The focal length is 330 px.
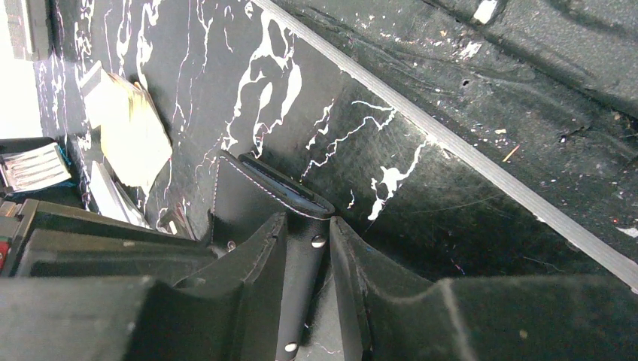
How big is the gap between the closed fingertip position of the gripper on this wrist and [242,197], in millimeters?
42

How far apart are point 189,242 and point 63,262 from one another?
0.06 meters

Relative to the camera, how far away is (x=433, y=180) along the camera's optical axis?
0.12m

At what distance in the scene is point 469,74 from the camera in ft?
0.36

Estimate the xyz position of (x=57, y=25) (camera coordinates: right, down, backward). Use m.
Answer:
(-0.304, -0.188, -0.382)

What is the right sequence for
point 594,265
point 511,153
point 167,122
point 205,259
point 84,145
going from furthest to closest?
1. point 84,145
2. point 167,122
3. point 205,259
4. point 511,153
5. point 594,265

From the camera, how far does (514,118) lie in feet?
0.35

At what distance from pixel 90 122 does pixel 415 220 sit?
0.40 meters

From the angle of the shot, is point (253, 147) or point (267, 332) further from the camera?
point (253, 147)

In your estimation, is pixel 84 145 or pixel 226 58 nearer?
pixel 226 58

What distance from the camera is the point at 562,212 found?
0.350 ft

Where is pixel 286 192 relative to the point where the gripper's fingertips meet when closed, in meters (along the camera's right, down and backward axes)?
(-0.011, -0.014, -0.008)

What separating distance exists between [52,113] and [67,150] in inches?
2.82

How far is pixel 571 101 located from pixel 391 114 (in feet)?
0.18

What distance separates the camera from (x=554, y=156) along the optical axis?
4.09 inches

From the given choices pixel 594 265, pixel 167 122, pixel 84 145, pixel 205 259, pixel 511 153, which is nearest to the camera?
pixel 594 265

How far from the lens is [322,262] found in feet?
0.54

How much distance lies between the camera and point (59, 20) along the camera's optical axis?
1.219 feet

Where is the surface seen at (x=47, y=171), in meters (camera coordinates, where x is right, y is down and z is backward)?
(-0.380, -0.017, -0.460)

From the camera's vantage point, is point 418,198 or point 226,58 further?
point 226,58

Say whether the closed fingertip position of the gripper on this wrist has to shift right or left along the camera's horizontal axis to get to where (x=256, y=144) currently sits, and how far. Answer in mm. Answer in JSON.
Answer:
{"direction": "left", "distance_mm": 29}

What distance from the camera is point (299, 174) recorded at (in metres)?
0.16

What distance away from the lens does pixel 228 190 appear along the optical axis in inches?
7.03

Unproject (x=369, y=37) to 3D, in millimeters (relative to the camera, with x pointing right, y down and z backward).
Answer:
(24, -62, -138)

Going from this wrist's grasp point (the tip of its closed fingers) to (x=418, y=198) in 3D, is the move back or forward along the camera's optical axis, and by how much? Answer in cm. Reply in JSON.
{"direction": "back", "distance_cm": 2.7}

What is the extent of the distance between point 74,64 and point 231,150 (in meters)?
0.31
